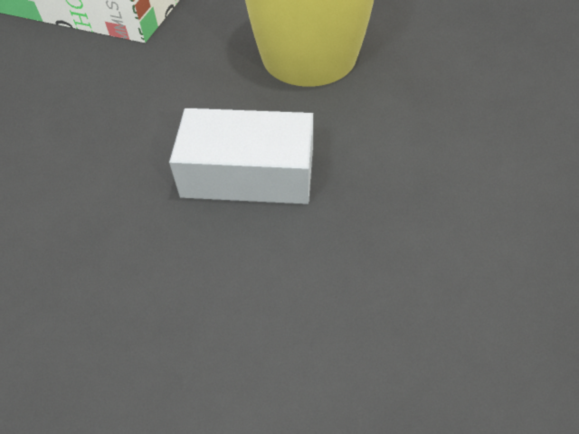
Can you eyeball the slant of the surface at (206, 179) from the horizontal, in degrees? 90 degrees
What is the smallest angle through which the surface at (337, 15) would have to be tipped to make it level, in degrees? 85 degrees
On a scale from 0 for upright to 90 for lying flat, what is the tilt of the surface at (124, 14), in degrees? 0 degrees
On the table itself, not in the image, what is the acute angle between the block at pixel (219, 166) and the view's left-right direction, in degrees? 5 degrees
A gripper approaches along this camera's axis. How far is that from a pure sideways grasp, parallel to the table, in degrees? 54 degrees
